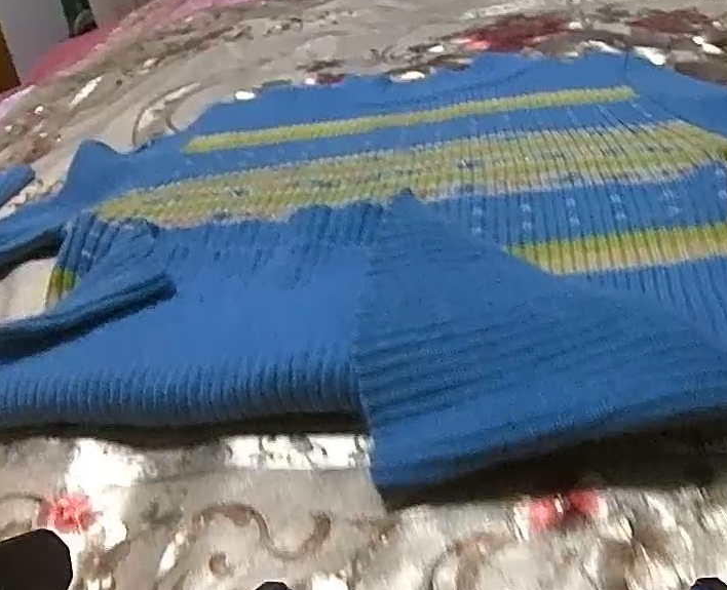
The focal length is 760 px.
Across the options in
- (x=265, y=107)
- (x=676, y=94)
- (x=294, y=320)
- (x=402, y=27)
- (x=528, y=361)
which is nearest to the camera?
(x=528, y=361)

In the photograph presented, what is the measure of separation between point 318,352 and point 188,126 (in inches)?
12.35

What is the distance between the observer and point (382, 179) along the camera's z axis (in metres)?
0.380

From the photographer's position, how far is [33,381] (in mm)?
300

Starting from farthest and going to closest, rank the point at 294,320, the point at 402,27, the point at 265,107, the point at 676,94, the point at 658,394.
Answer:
1. the point at 402,27
2. the point at 265,107
3. the point at 676,94
4. the point at 294,320
5. the point at 658,394

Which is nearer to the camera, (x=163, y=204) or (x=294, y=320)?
(x=294, y=320)

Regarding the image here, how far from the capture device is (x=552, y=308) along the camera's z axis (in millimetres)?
231

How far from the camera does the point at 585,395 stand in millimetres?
206

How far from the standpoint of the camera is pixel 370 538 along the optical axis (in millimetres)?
214

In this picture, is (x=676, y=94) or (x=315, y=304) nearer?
(x=315, y=304)

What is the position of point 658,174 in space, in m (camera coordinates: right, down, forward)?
(0.129, -0.056, 0.323)

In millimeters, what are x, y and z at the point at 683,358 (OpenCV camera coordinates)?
(88, 16, 200)

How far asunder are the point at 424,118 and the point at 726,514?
0.305 metres

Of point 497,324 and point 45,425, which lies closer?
point 497,324

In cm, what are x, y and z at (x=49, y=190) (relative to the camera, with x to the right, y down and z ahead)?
(-23.6, -8.3, 53.9)

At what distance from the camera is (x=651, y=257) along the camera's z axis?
281 mm

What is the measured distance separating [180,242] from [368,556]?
0.710ft

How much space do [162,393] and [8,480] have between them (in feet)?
0.271

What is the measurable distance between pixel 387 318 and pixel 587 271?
85 millimetres

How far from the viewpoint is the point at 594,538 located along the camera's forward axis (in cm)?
19.2

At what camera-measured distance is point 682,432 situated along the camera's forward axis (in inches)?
8.37

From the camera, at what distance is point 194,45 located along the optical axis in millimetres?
888

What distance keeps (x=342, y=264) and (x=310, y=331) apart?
0.060m
